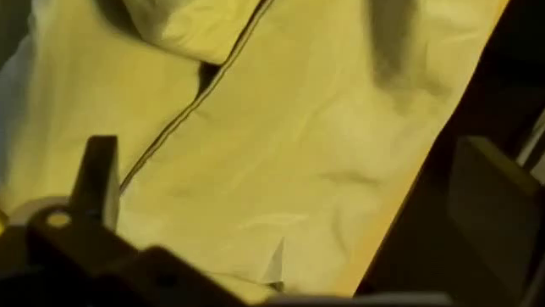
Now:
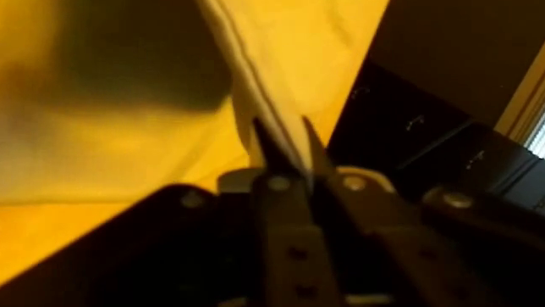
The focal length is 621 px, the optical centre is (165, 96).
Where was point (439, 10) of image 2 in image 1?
[451, 257]
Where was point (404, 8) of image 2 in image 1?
[416, 249]
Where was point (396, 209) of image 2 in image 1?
on the gripper
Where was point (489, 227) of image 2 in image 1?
on the gripper
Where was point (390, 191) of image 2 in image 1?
on the gripper
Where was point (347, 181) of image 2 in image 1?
on the gripper
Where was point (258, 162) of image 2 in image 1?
on the gripper
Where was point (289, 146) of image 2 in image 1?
on the gripper
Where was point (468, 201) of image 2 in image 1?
on the gripper
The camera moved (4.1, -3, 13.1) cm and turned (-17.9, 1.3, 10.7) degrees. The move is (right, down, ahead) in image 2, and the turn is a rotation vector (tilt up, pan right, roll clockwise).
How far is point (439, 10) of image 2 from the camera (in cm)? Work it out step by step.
Same point in image 1: (451, 257)
Lens distortion: small
Without the rotation = (451, 257) rotated by (17.9, -1.3, -10.7) degrees = (436, 7)
Shift in x = 436 − 439 = -3 px, too small to triangulate
Depth ≈ 257.1 cm
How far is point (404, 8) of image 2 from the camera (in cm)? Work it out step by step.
Same point in image 1: (416, 249)
Lens distortion: small
Without the rotation = (416, 249) rotated by (17.9, -1.3, -10.7) degrees = (402, 6)
Shift in x = 402 − 404 = -2 px, too small to triangulate
Depth ≈ 265.7 cm
